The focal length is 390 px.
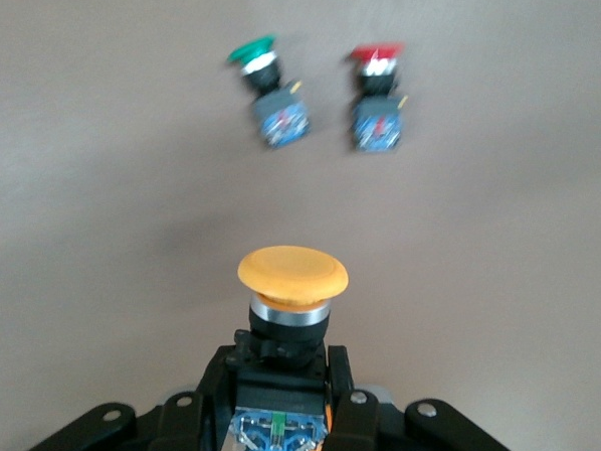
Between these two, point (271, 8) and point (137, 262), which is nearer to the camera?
point (271, 8)

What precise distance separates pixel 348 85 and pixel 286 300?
0.779 feet

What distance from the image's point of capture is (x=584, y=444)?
0.461 meters

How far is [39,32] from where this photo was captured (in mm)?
298

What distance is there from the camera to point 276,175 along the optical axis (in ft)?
1.117

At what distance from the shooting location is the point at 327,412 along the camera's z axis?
5.58 inches

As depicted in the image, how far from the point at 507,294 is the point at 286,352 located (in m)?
0.330

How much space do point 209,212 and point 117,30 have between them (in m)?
0.159

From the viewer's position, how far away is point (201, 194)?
34.3 centimetres

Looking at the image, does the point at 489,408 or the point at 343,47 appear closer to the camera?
the point at 343,47

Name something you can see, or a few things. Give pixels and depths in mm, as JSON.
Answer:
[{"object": "cap", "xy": [291, 273], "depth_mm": 137}]

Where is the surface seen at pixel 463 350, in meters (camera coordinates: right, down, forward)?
(0.174, 0.133, 0.409)

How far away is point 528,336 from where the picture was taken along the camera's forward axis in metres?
0.406

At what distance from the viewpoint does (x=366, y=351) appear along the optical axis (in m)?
0.404

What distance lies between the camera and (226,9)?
0.297 m

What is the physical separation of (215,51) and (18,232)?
0.237m

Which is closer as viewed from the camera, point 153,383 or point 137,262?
point 137,262

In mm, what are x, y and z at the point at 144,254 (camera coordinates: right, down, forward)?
(-144, 26, 360)
